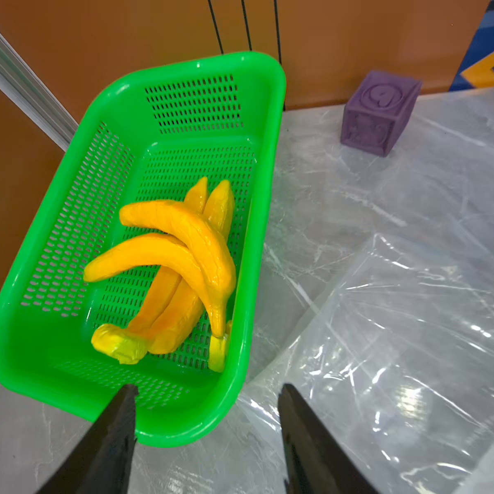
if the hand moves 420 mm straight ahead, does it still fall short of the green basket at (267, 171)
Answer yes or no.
No.
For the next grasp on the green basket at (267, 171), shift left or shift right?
Right.
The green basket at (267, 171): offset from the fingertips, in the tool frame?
52 mm to the right, 29 mm up, 186 mm forward.
